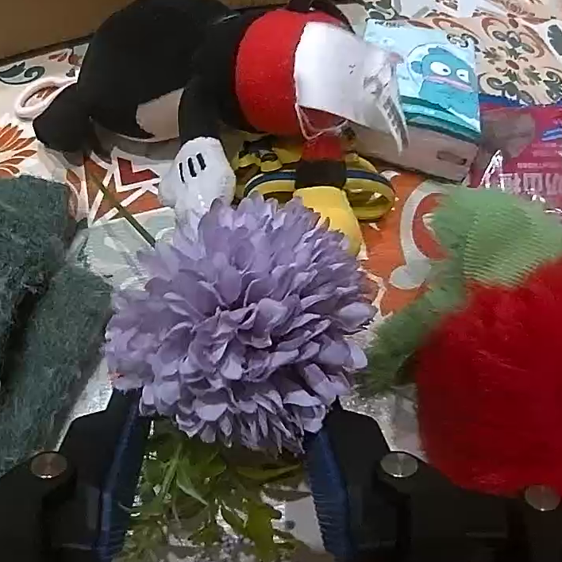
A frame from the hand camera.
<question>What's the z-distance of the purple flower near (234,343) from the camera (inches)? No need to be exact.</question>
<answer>Approximately 4 in</answer>
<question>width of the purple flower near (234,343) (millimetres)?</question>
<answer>Approximately 48 mm</answer>
